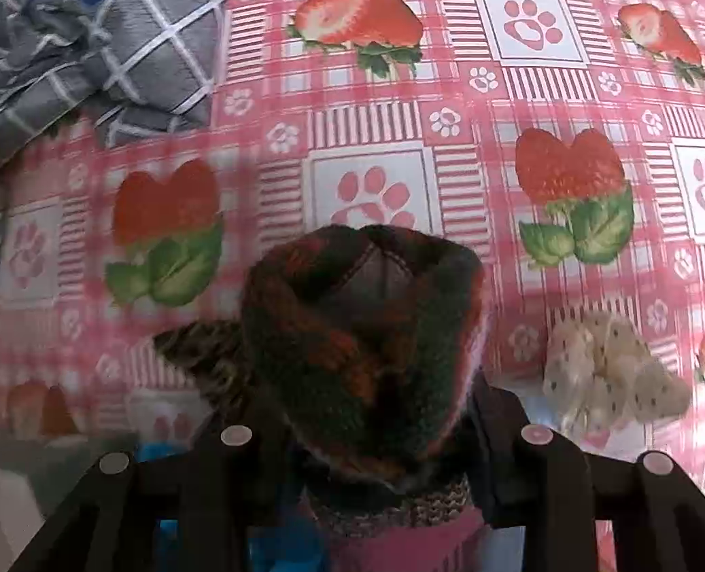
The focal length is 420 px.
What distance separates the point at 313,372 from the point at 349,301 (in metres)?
0.025

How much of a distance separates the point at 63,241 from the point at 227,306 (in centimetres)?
13.1

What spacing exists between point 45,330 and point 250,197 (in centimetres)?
17.1

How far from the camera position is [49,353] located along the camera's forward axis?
0.224 meters

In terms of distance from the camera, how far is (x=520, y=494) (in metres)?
0.066

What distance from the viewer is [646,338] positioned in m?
0.204

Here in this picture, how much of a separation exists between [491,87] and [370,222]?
0.113 m

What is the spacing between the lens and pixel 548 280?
0.691 feet

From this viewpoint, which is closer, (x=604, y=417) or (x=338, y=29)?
(x=604, y=417)

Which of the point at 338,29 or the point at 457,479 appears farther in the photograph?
the point at 338,29

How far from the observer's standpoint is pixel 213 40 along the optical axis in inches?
8.46

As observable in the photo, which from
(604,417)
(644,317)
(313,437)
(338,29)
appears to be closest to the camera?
(313,437)

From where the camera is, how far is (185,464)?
2.99 inches

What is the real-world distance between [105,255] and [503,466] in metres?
0.243

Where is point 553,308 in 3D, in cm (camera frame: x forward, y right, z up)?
(20.9, 10.9, -1.4)

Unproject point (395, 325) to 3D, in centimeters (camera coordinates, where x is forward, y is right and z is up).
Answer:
(7.4, 0.8, -0.7)

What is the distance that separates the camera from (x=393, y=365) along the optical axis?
0.067 metres

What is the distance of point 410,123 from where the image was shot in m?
0.222

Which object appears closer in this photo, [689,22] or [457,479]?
[457,479]

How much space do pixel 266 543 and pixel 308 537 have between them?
2.2cm

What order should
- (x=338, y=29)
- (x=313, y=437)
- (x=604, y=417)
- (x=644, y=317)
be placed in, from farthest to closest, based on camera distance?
(x=338, y=29) > (x=644, y=317) > (x=604, y=417) > (x=313, y=437)

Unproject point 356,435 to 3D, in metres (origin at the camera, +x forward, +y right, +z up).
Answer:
(0.062, 0.000, -0.023)

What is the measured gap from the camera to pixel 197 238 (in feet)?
0.732
